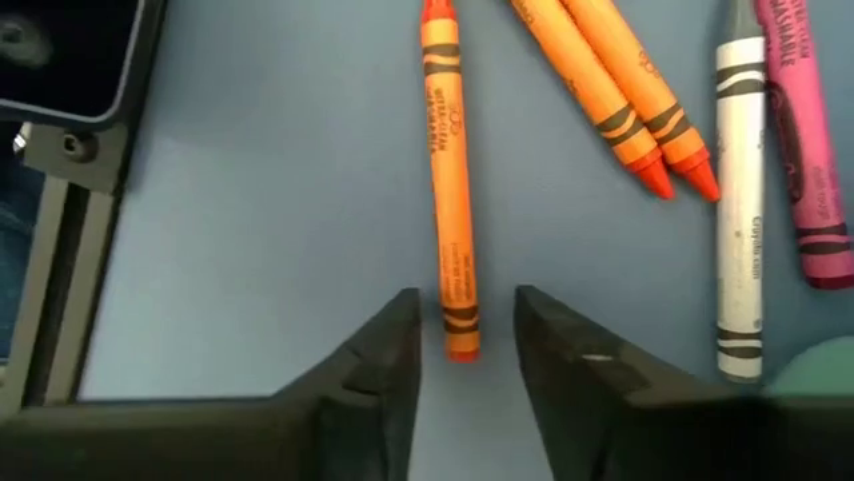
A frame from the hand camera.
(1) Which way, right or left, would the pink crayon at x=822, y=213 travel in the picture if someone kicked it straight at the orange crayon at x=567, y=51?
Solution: Left
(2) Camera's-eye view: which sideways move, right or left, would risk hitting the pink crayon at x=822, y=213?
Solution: Right
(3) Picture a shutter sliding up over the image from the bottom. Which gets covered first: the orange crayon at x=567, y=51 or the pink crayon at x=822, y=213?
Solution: The pink crayon
